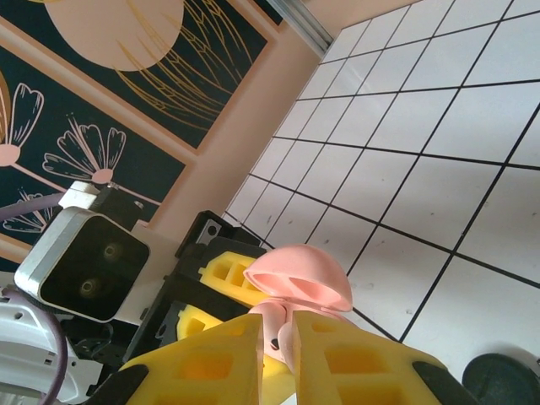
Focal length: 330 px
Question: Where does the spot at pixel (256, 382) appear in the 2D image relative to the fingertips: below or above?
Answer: Below

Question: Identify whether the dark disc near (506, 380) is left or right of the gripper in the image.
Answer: Right

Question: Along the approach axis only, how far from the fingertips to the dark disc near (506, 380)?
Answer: 84 millimetres

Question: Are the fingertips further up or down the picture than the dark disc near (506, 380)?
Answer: Up

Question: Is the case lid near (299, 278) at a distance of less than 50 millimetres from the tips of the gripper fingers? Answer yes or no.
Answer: Yes

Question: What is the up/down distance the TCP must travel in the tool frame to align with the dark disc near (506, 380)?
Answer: Down by 138 millimetres

